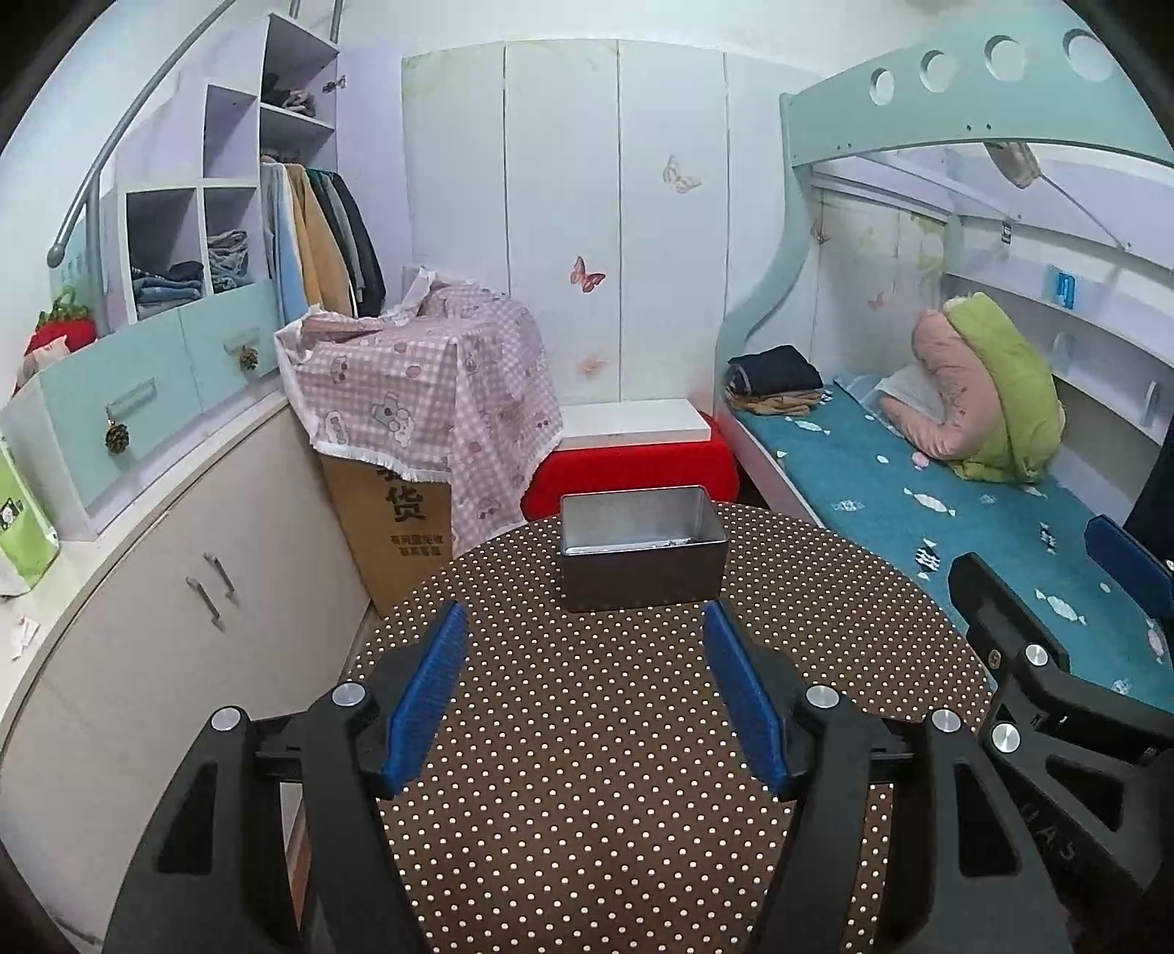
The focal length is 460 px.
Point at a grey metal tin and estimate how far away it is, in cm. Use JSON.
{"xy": [643, 551], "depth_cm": 37.2}
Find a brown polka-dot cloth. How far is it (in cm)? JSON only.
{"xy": [602, 705], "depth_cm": 31.8}
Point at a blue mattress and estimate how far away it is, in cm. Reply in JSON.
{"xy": [954, 514], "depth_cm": 94.6}
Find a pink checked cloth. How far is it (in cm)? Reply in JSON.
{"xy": [419, 412], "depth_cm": 92.5}
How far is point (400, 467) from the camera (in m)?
0.962
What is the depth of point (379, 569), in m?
1.215
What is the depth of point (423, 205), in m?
1.318
